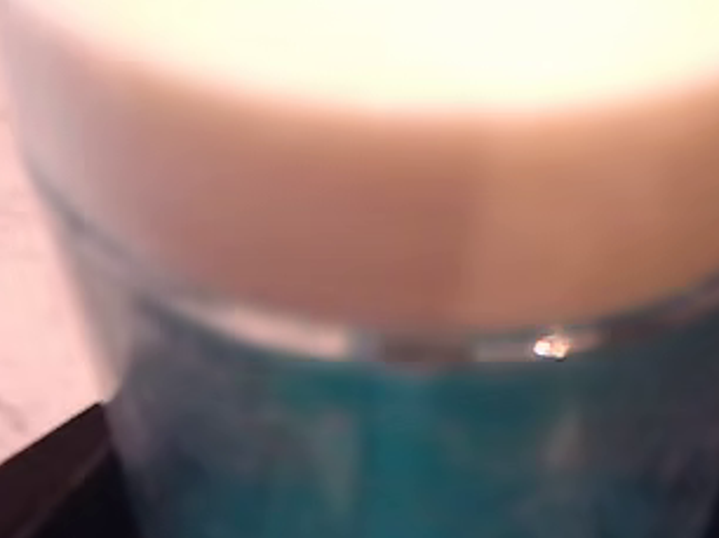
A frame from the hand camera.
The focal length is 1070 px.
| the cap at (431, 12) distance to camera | 2.0 inches |
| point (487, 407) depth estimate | 2.6 inches |
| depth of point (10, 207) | 8.0 inches |
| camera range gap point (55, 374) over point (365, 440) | 4.3 inches |
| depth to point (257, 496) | 2.9 inches |
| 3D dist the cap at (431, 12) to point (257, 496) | 1.5 inches |
